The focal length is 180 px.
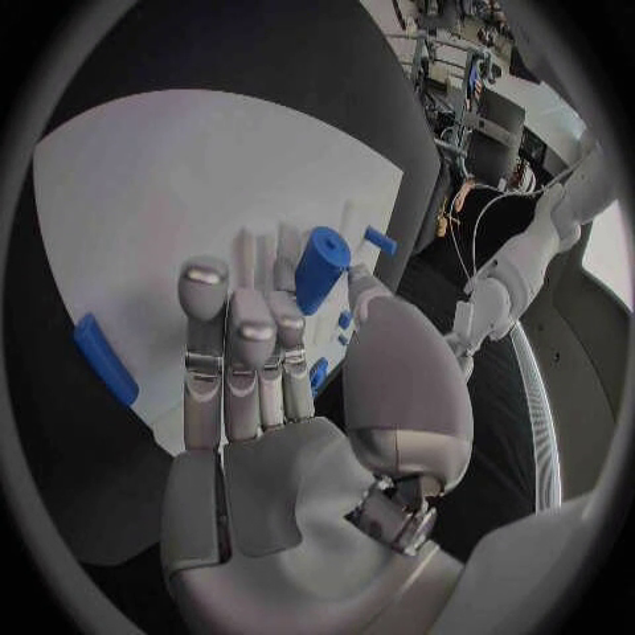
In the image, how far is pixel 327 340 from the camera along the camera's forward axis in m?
0.305

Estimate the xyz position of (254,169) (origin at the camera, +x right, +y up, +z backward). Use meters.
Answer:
(-0.036, 0.072, -0.092)

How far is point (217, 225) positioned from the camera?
92 mm

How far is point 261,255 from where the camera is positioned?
126 millimetres

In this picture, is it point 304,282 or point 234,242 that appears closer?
point 234,242

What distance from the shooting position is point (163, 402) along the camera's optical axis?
106mm

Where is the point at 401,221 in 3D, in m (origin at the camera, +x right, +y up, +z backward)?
(0.198, 0.168, -0.344)

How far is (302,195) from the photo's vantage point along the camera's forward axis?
0.127m

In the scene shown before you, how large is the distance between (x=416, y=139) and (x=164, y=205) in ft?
1.219

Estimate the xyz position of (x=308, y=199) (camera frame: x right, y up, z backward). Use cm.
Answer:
(-0.3, 7.7, -13.3)

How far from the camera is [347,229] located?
0.192 meters

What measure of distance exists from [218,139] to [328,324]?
0.238 m

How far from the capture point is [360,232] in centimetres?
21.6

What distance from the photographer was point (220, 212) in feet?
0.292

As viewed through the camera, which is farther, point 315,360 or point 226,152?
point 315,360

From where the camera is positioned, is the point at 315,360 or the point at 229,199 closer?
the point at 229,199

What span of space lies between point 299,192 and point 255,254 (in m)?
0.051

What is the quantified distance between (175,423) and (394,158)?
374 millimetres

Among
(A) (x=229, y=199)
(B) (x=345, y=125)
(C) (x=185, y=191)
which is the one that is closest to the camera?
(C) (x=185, y=191)

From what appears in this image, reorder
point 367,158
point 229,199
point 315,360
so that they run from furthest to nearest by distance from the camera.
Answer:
point 315,360 → point 367,158 → point 229,199

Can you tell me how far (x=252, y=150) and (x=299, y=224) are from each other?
0.063 metres

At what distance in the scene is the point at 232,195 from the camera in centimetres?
8.9
